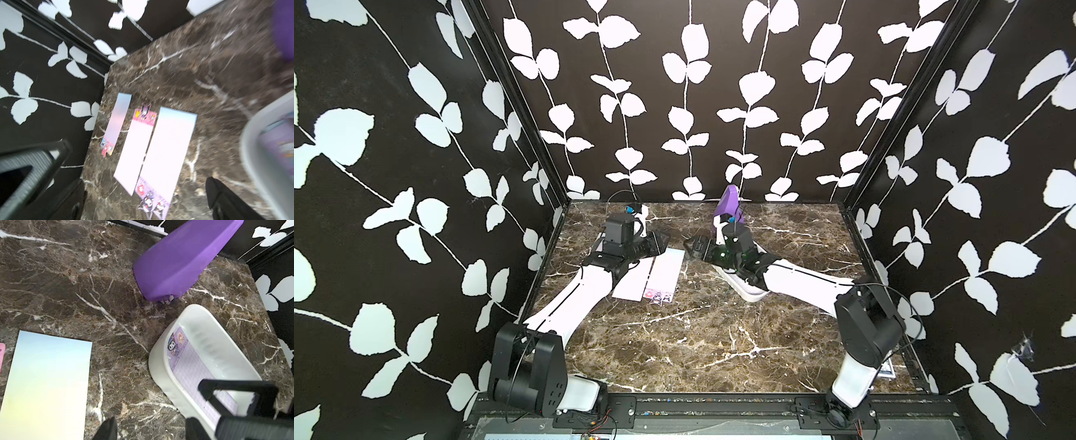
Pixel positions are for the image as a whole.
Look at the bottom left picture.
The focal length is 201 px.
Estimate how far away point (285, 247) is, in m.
0.709
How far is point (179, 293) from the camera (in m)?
0.426
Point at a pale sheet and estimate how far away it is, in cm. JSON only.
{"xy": [42, 402], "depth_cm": 24.5}
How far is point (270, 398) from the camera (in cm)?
19.6
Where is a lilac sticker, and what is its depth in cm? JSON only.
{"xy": [191, 362], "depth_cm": 39.8}
